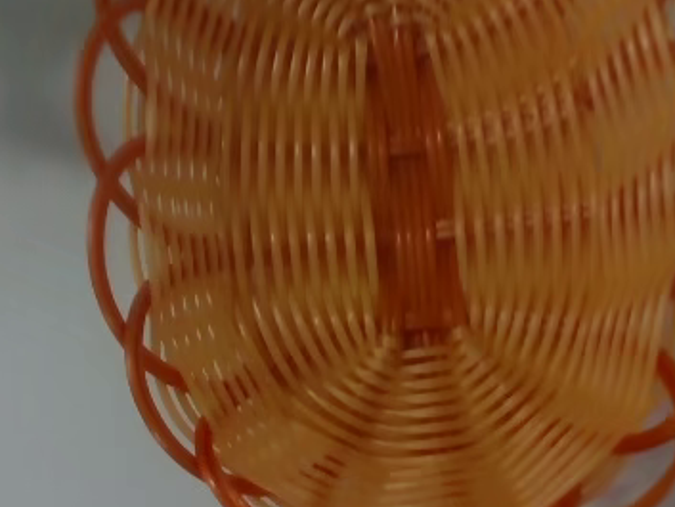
**From this vantage point, how far off is the spot at pixel (x=339, y=416), in m? Tell me briefly.**
0.225 m or so.

**I'd like the distance from the camera to the spot at pixel (x=266, y=322). Measure in m. Tell me briefly.**
Approximately 0.232 m.

**When you look at this photo, can you tell me which of the two, the spot at pixel (x=115, y=347) or the spot at pixel (x=404, y=496), is positioned farther away from the camera that took it? Tell me briefly.**
The spot at pixel (x=115, y=347) is further.

